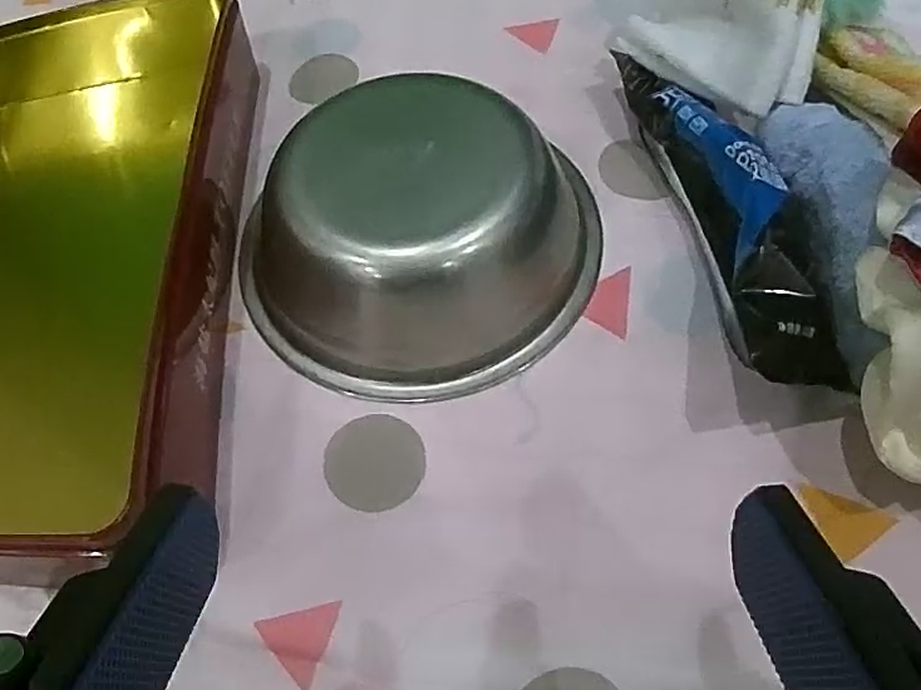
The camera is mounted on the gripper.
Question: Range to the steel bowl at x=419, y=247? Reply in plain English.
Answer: The scene depth at the steel bowl at x=419, y=247 is 22.5 centimetres.

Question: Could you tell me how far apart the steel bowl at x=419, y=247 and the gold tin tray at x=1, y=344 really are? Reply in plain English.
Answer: The segment joining the steel bowl at x=419, y=247 and the gold tin tray at x=1, y=344 has a length of 17.2 centimetres.

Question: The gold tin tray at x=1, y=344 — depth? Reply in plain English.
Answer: The photo places the gold tin tray at x=1, y=344 at a depth of 25.8 centimetres.

